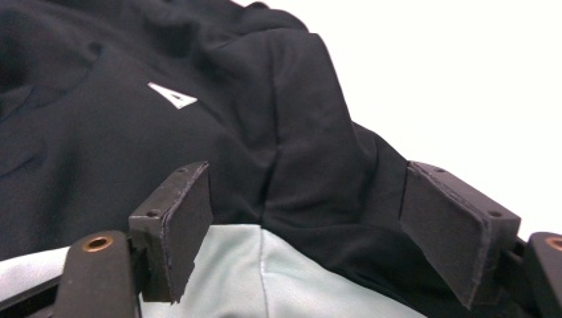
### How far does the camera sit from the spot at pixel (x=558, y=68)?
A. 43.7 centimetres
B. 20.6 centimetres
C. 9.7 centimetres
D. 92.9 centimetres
B. 20.6 centimetres

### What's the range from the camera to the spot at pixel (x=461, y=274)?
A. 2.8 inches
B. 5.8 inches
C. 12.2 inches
A. 2.8 inches

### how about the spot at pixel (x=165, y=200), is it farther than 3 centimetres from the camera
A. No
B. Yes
B. Yes

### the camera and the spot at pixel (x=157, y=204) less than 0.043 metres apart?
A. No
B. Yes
A. No

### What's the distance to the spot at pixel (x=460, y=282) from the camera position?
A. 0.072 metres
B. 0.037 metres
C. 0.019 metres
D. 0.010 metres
A. 0.072 metres

